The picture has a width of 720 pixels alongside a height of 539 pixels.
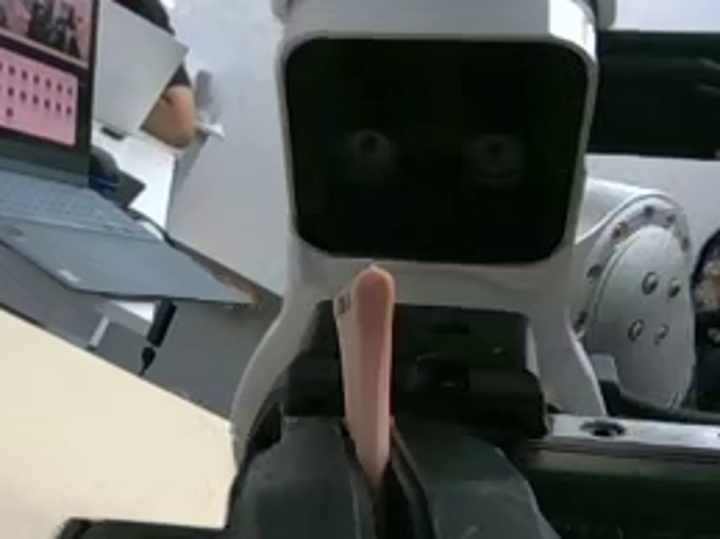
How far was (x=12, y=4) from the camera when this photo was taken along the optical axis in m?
1.06

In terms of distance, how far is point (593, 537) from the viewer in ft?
0.52

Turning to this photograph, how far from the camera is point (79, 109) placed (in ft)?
3.78

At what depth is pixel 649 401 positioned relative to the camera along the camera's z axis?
0.879ft

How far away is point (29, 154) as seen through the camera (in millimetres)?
1074

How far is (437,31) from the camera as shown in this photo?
0.14 meters

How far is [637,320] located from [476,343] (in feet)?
0.37

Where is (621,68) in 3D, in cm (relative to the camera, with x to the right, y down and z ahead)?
(3.6, -2.8, 15.8)

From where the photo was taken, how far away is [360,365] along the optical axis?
3.54 inches

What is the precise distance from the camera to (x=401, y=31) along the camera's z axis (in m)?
0.14

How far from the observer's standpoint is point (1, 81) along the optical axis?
1038 mm

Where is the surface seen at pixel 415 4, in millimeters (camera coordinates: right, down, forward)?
(7, -34, 146)

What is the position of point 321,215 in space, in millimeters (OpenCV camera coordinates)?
(-6, -8, 167)

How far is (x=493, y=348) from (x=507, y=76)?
4.2 centimetres

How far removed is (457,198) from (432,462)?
8.5cm

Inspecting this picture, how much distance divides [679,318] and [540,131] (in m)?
0.14

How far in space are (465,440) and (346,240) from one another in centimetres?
8.6

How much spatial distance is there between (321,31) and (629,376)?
15.4 cm
